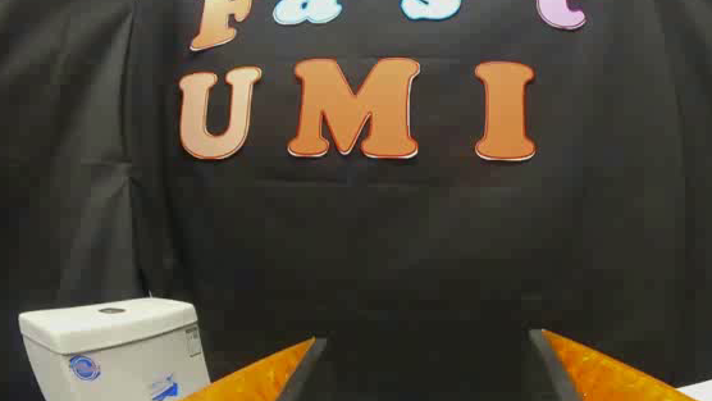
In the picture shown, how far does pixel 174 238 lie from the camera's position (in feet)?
5.15

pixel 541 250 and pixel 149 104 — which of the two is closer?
pixel 541 250

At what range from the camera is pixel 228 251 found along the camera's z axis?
1476 mm

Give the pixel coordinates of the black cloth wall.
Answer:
(419, 246)

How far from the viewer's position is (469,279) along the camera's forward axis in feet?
4.04

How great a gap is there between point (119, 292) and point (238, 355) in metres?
0.54

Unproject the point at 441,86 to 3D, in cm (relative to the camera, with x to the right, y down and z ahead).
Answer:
(26.7, -41.9, 125.5)

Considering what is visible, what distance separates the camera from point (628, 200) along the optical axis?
1.06 m

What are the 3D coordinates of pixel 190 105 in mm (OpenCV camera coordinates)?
(-682, -412, 1525)

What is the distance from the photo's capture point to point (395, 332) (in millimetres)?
1295

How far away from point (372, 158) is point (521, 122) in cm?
49.4

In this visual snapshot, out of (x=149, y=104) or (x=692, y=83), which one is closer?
(x=692, y=83)

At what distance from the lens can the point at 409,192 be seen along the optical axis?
1282 millimetres

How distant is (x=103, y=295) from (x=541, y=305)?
1.55 metres

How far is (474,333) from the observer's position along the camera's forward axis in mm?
1224

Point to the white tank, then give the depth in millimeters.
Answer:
[112, 355], 566 millimeters

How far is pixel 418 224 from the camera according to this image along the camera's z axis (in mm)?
1274

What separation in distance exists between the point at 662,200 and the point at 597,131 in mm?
334

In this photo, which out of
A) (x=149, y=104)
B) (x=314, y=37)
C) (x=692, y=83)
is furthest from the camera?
(x=149, y=104)
